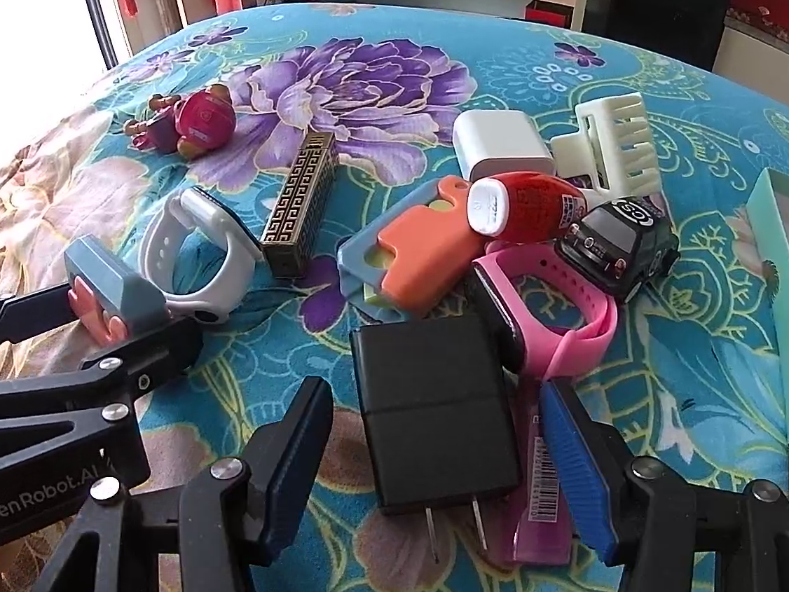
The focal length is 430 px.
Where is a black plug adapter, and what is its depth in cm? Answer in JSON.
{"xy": [439, 430], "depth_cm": 10.4}
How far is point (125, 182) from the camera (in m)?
0.21
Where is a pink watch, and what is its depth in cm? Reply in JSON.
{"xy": [537, 351], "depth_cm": 11.9}
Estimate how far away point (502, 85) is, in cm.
27.5
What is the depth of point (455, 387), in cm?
11.0
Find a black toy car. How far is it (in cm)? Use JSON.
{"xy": [626, 244], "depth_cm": 13.6}
